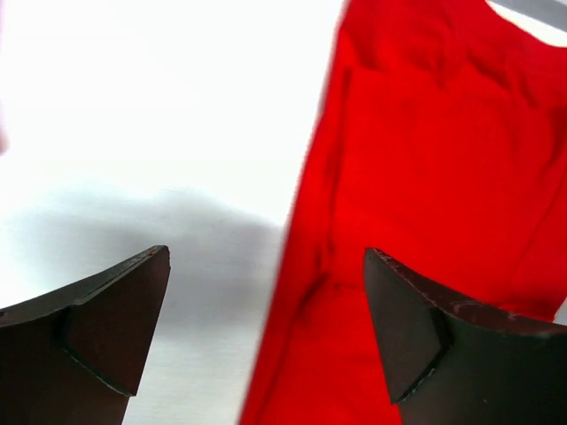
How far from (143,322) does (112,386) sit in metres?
0.025

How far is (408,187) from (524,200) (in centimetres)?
10.9

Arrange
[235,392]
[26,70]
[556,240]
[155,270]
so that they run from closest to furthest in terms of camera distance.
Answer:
[155,270] → [26,70] → [235,392] → [556,240]

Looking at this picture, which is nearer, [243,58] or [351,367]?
[243,58]

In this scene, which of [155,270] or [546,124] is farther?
[546,124]

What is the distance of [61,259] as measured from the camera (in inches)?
8.32

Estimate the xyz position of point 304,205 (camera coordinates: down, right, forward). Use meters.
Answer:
(-0.007, 0.019, 0.242)

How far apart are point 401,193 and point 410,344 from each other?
17.9cm

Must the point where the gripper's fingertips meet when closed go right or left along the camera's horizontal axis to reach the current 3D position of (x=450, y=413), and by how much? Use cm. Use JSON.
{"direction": "right", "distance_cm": 4.4}

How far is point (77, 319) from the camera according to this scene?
8.4cm

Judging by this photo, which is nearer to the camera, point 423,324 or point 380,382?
point 423,324

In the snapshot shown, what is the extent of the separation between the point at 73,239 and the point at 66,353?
152 mm

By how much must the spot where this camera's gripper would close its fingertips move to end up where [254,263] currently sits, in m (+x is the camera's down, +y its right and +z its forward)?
(0.016, -0.010, 0.091)

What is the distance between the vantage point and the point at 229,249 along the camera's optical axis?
23.5 cm

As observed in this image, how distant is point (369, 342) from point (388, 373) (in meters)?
0.165

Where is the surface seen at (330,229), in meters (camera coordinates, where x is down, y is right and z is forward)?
(0.010, 0.039, 0.249)

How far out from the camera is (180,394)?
0.792ft

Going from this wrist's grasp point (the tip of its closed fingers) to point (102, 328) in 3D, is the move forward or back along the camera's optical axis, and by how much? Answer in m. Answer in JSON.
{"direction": "back", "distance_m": 0.054}

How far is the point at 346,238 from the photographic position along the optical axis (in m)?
0.253

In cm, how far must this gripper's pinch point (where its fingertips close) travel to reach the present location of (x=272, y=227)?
9.1

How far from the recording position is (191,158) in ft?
0.725

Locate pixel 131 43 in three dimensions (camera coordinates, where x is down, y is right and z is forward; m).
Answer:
(-0.102, -0.086, 0.204)

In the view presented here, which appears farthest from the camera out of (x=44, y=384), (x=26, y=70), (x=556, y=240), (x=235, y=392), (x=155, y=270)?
(x=556, y=240)

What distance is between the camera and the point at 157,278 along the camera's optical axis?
0.449 feet

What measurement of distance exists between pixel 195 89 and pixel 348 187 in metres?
0.121

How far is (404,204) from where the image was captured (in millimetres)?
259

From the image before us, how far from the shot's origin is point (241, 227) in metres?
0.235
